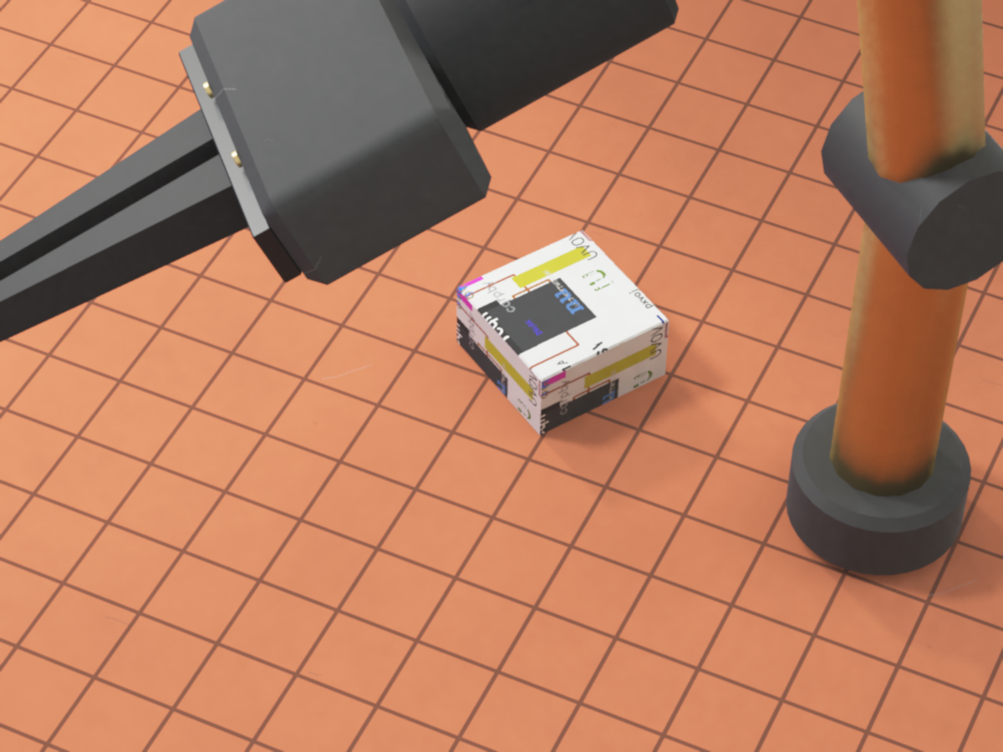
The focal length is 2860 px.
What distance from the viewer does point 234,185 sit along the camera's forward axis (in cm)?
83.2

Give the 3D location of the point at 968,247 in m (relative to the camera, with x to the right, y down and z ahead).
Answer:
(0.167, -0.046, 1.027)

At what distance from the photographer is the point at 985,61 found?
1371 millimetres

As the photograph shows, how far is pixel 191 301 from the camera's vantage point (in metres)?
1.255

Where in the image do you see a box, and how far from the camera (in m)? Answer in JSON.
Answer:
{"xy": [562, 332], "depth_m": 1.197}

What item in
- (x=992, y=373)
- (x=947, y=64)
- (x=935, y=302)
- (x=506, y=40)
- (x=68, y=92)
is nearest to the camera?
(x=506, y=40)

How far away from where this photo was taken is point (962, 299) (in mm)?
1070

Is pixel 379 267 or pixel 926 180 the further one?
pixel 379 267

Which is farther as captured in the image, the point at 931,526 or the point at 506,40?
the point at 931,526

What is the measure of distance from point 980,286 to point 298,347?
302mm

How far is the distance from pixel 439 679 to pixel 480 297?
0.587ft

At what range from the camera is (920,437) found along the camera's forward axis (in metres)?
1.116

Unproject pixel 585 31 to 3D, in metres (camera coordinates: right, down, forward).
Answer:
(0.024, -0.100, 0.828)

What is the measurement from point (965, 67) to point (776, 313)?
29.6cm

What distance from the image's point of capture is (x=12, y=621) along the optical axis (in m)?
1.134

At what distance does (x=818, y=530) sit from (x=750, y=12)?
343 mm

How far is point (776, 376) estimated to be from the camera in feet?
4.032

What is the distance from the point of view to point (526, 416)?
1.207 metres
